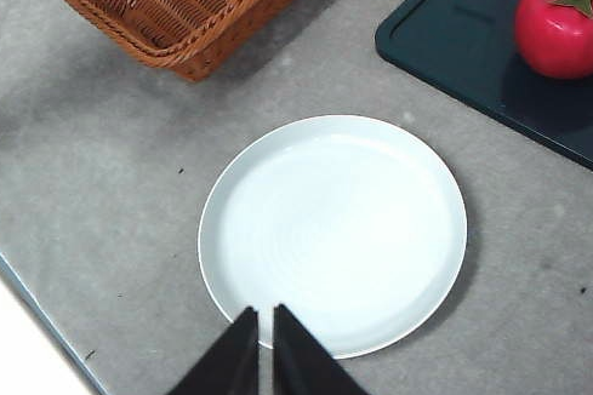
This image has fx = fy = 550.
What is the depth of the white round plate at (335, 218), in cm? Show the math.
True span ≈ 18.3 cm
Edges: (202, 213), (462, 254)
Span in the image = √((462 - 202)² + (254 - 213)²) = 263 px
Distance from the camera = focal length × true span / span in the image = 550 × 18.3 / 263 = 38.3 cm
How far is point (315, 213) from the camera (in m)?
0.40
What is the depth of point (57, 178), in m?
0.48
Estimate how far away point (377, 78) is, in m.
0.45
